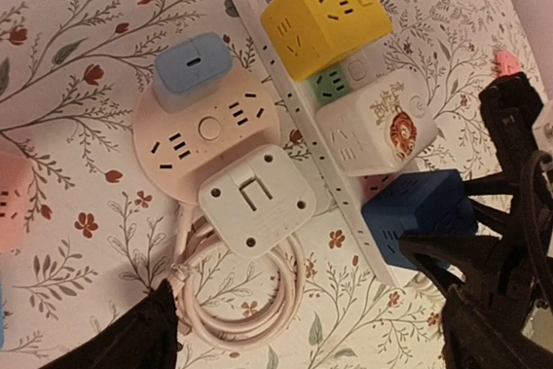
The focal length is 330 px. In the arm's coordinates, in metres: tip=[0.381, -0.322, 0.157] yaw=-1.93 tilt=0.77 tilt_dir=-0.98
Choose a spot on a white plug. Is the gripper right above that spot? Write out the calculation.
White plug: pixel (256, 201)
Spot straight below the gripper: (214, 248)
Error right in the image ≈ 0.019 m
Error up in the image ≈ 0.033 m
Image right, in the arm's axes = (cos(yaw), sin(yaw)) = (cos(-1.93), sin(-1.93)) = (-0.352, -0.936)
Image up, in the arm's axes = (-sin(yaw), cos(yaw)) = (0.936, -0.352)
Move = error right * image right + error up * image up = 0.019 * (-0.352, -0.936) + 0.033 * (0.936, -0.352) = (0.024, -0.029) m
New position = tip + move = (0.381, -0.322) + (0.024, -0.029) = (0.405, -0.351) m
Distance to move = sqrt(0.024^2 + (-0.029)^2) = 0.038 m
Lined up (within 0.02 m)? 0.038 >= 0.02, so no
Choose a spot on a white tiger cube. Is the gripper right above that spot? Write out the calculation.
White tiger cube: pixel (382, 125)
Spot straight below the gripper: (214, 248)
Error right in the image ≈ 0.083 m
Error up in the image ≈ 0.078 m
Image right, in the arm's axes = (cos(yaw), sin(yaw)) = (cos(-1.93), sin(-1.93)) = (-0.352, -0.936)
Image up, in the arm's axes = (-sin(yaw), cos(yaw)) = (0.936, -0.352)
Move = error right * image right + error up * image up = 0.083 * (-0.352, -0.936) + 0.078 * (0.936, -0.352) = (0.044, -0.105) m
New position = tip + move = (0.381, -0.322) + (0.044, -0.105) = (0.425, -0.427) m
Distance to move = sqrt(0.044^2 + (-0.105)^2) = 0.114 m
Lined up (within 0.02 m)? 0.114 >= 0.02, so no
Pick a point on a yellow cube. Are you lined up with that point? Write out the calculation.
Yellow cube: pixel (327, 13)
Spot straight below the gripper: (214, 248)
Error right in the image ≈ 0.048 m
Error up in the image ≈ 0.146 m
Image right, in the arm's axes = (cos(yaw), sin(yaw)) = (cos(-1.93), sin(-1.93)) = (-0.352, -0.936)
Image up, in the arm's axes = (-sin(yaw), cos(yaw)) = (0.936, -0.352)
Move = error right * image right + error up * image up = 0.048 * (-0.352, -0.936) + 0.146 * (0.936, -0.352) = (0.120, -0.096) m
New position = tip + move = (0.381, -0.322) + (0.120, -0.096) = (0.501, -0.418) m
Distance to move = sqrt(0.120^2 + (-0.096)^2) = 0.154 m
Lined up (within 0.02 m)? 0.154 >= 0.02, so no
